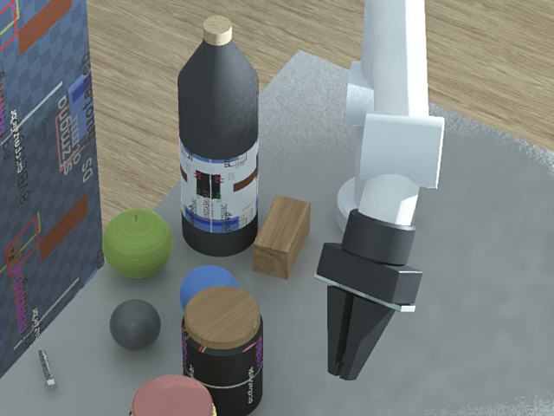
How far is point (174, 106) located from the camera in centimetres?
376.7

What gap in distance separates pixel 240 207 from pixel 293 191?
13.9cm

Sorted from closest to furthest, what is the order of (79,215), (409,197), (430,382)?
(409,197)
(430,382)
(79,215)

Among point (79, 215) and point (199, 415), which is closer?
point (199, 415)

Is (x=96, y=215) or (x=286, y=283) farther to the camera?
(x=96, y=215)

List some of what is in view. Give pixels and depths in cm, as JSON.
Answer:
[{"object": "jar", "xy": [225, 347], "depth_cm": 213.3}, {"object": "block", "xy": [281, 237], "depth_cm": 234.9}]

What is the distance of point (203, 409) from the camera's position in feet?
6.848

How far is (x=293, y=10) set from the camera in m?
3.958

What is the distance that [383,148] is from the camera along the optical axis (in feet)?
6.611

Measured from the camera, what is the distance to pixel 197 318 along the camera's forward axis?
2146mm

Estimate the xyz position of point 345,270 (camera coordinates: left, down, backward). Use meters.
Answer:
(-0.068, 0.062, -2.056)

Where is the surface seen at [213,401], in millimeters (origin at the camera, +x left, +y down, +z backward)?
(67, 204, -2191)

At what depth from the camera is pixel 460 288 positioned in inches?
92.92

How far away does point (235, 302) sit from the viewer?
7.093 ft

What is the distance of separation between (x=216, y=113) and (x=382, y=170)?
0.273m

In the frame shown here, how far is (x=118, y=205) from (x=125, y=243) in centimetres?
127.8

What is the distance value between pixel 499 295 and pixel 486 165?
0.685 feet

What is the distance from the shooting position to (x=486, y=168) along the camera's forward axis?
8.191 feet
